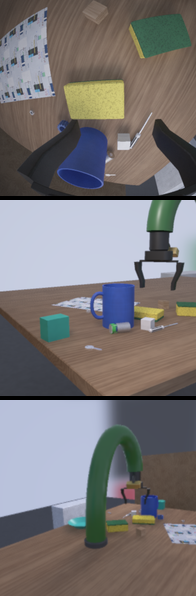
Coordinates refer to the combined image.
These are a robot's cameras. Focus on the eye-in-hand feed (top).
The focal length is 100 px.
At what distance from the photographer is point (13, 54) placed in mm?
206

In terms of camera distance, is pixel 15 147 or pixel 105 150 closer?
pixel 105 150

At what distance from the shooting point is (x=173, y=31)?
106 millimetres

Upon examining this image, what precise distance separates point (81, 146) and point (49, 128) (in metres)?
0.14

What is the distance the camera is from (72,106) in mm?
194

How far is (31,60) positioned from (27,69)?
1.02 inches

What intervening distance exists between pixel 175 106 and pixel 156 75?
0.09m

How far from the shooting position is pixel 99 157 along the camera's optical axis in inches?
6.85

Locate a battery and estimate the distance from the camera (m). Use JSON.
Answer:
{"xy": [109, 156], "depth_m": 0.238}

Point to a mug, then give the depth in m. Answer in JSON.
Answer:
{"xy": [86, 161], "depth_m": 0.152}

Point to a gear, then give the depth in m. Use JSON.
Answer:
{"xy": [63, 124], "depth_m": 0.230}

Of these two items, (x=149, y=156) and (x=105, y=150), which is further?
(x=149, y=156)

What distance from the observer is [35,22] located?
0.17m

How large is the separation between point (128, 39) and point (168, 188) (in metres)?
1.52

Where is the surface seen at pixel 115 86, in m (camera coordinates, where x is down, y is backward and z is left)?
(-0.019, -0.166, -0.028)

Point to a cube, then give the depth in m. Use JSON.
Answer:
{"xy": [123, 141], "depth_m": 0.204}

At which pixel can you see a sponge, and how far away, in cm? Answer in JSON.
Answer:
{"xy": [95, 99], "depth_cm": 18.1}

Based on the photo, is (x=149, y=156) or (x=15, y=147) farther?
(x=15, y=147)

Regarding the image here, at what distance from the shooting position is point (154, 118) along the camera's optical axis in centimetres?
20.2

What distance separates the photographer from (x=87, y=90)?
6.99 inches

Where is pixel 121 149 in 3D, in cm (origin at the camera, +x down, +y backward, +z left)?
(11.8, -21.4, -5.1)

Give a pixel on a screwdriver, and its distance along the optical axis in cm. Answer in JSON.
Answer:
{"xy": [138, 134], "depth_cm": 21.4}

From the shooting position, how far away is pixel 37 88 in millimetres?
226
